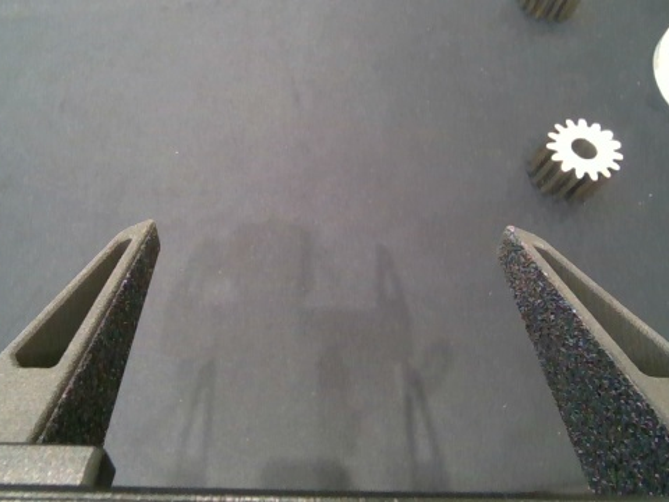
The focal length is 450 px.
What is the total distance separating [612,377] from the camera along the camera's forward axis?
0.276ft

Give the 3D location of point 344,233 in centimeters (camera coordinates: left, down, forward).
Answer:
(-0.5, -1.0, 26.3)

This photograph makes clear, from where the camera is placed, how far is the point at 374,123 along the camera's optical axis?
0.295 metres

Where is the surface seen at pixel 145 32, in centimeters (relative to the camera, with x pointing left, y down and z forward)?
(13.5, -15.6, 30.9)

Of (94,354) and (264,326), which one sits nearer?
(94,354)

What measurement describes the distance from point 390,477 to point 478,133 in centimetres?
21.1

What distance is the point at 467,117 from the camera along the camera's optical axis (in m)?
0.304

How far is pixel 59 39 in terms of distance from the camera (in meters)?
0.300

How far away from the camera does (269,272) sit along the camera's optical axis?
0.250 metres

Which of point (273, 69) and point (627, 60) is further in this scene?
point (627, 60)

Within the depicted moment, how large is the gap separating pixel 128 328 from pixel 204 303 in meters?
0.147

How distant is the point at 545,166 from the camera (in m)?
0.276

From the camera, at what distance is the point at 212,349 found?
231mm

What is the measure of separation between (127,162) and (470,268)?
0.213 metres

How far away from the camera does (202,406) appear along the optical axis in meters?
0.219

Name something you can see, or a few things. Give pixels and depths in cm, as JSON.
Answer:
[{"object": "gear", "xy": [581, 151], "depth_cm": 28.0}]

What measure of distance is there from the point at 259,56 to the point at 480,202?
0.177 m
